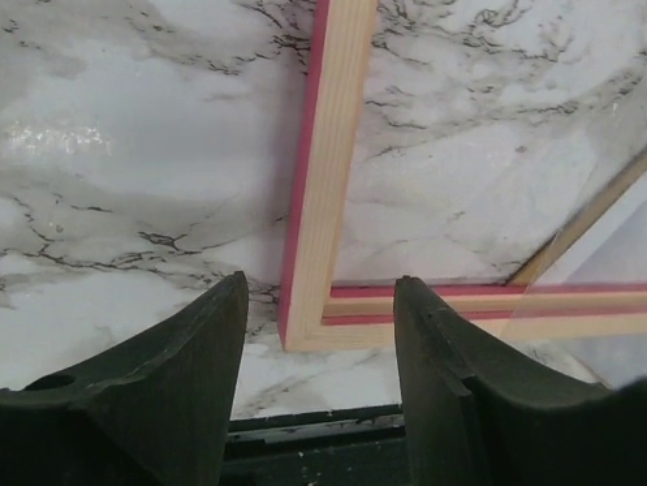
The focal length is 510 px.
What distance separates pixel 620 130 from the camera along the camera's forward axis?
9.40 inches

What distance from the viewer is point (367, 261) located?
237 millimetres

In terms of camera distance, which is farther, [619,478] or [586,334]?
[586,334]

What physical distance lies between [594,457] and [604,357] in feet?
1.02

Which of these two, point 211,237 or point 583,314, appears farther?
point 583,314

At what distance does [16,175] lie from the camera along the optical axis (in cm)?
18.3

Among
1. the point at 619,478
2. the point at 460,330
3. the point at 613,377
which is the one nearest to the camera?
the point at 619,478

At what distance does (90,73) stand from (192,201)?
57 millimetres

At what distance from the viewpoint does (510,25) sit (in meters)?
0.20

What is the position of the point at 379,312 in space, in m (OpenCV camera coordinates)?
(0.026, 0.032, 0.237)

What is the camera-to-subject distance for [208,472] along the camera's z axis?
10.6 centimetres

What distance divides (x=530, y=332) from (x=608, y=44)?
140mm

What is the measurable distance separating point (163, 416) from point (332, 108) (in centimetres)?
13.5

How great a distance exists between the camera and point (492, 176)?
9.14 inches

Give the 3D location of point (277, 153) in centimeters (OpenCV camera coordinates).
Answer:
(-1.8, -3.6, 20.2)

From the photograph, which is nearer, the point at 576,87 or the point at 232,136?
the point at 232,136

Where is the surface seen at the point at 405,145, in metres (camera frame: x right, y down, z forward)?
(0.035, -0.042, 0.214)

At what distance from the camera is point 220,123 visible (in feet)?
0.63

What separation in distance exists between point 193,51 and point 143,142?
0.124 ft

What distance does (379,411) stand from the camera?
0.29 meters

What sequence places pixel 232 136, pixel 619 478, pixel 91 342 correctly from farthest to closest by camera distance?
1. pixel 91 342
2. pixel 232 136
3. pixel 619 478

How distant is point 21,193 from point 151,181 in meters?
0.04

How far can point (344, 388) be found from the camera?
0.888 feet
